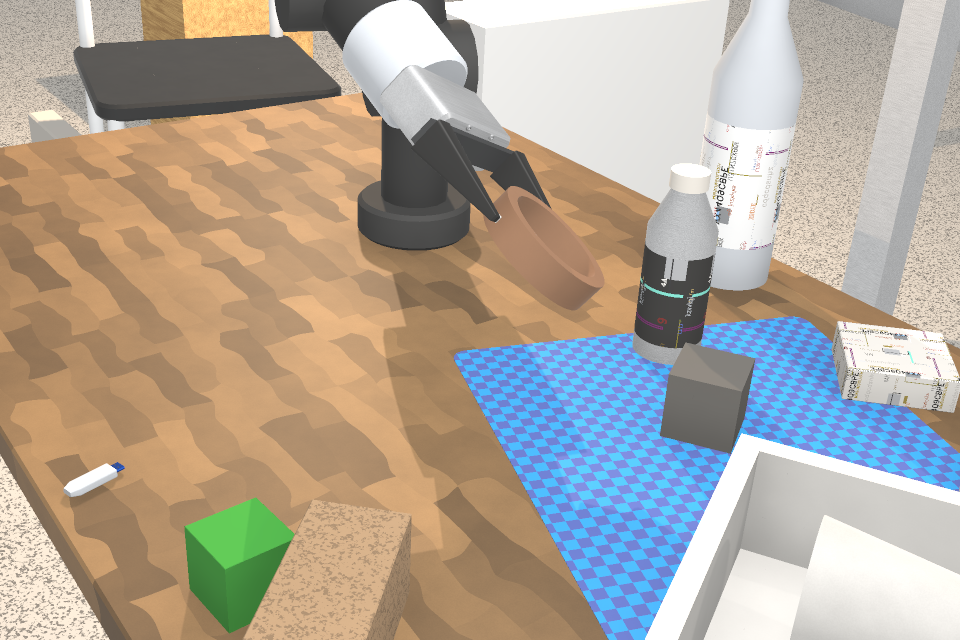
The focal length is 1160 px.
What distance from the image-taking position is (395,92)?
82.3 cm

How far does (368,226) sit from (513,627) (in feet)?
1.731

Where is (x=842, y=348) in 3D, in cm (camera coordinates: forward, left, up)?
(90.5, -28.2, -2.2)

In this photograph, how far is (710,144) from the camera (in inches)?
39.55

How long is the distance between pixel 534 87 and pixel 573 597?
132.5 cm

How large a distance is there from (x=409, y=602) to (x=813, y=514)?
241mm

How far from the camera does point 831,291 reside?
3.452ft

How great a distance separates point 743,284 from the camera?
104.2cm

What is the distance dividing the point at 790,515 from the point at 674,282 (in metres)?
0.246

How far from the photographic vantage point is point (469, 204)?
3.641 ft

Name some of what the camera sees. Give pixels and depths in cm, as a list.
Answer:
- bottle (676, 268): 87.9 cm

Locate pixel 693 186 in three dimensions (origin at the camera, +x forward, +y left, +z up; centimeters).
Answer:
(86.0, -15.8, 9.9)

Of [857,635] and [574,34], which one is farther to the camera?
[574,34]

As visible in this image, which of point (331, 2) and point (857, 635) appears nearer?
point (857, 635)

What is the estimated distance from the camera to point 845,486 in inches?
26.22

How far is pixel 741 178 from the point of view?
3.266 feet

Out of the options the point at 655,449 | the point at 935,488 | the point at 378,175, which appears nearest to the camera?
the point at 935,488

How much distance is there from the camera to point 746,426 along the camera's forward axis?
843mm
